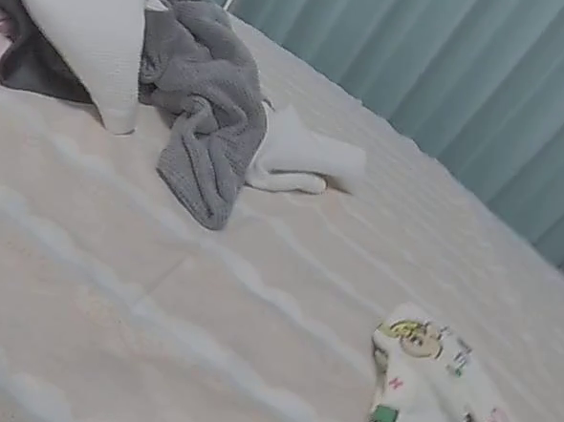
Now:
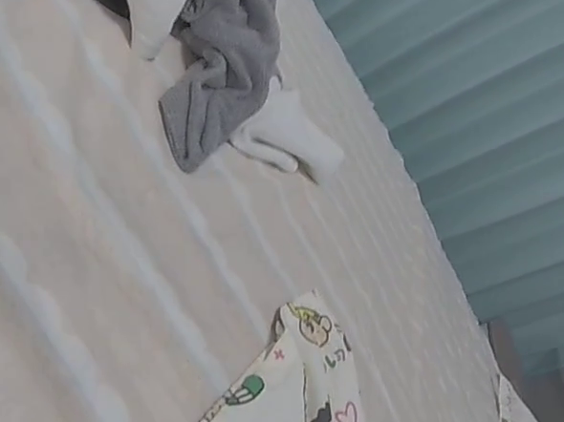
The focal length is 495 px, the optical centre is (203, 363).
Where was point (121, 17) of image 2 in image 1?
[83, 102]
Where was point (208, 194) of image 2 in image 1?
[251, 244]
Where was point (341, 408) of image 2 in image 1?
[488, 417]
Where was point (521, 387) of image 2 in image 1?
out of view
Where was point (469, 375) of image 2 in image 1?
out of view
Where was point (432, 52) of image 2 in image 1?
[394, 30]
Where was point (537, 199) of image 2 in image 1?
[557, 123]
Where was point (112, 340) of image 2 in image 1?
out of view
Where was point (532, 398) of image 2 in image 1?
out of view
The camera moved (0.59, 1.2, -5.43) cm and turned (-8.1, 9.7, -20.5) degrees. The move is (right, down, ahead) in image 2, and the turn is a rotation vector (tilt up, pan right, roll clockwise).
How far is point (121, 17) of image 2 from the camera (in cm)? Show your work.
Match in image 1: (83, 102)
Lens distortion: too large to triangulate
Estimated depth: about 34.7 cm
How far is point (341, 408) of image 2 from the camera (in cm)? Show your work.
Match in image 1: (488, 417)
Lens distortion: too large to triangulate
Estimated depth: about 37.9 cm
